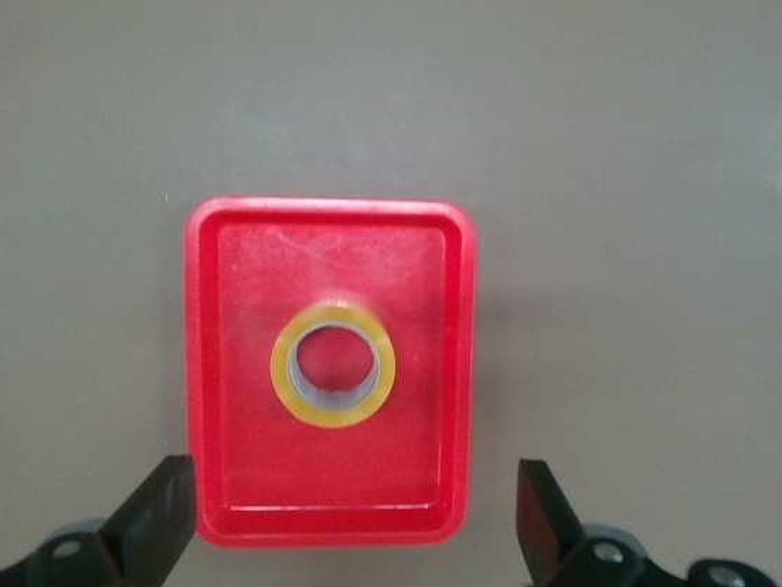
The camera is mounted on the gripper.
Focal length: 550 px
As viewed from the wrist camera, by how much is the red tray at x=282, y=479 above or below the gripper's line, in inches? 7.6in down
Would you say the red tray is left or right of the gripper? left
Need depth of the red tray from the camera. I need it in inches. 21.7in
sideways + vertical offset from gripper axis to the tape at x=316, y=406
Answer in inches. 2.3in left; 3.9in down
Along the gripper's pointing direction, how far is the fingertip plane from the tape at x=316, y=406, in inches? 12.7in
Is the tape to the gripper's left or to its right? left
